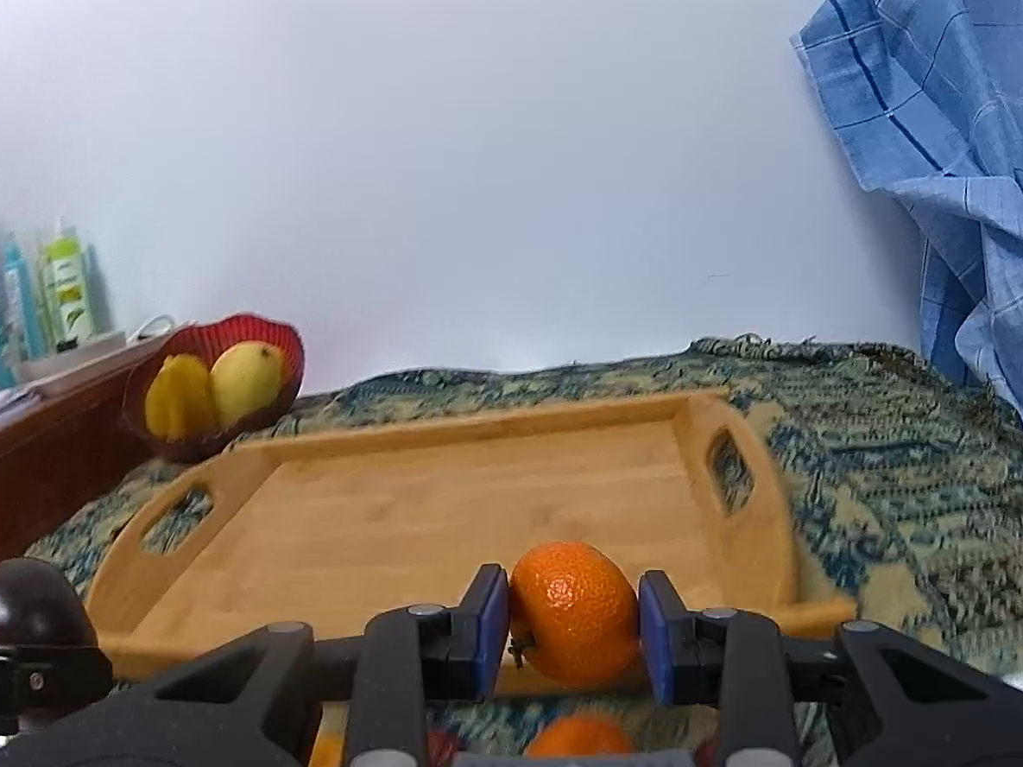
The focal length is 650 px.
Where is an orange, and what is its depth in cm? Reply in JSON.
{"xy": [574, 614], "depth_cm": 13.4}
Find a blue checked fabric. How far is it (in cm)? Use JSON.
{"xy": [1001, 72], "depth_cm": 52.0}
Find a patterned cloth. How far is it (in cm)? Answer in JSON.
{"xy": [968, 536], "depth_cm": 28.0}
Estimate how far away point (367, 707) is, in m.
0.068
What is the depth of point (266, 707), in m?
0.065
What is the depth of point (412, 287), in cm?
78.2
